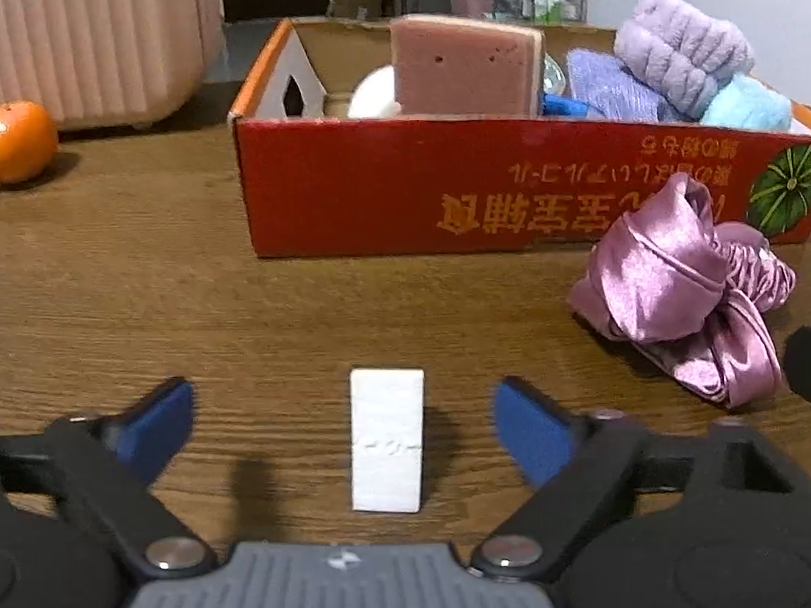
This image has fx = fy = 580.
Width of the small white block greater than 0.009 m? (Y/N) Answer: Y.
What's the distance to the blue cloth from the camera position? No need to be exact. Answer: 0.24 m.
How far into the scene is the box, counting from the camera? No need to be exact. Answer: 0.25 m.
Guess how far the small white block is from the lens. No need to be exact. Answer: 0.16 m.
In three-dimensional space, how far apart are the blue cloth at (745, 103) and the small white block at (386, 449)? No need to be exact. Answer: 0.25 m.
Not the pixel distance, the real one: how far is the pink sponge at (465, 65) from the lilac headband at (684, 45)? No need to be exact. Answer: 0.13 m.
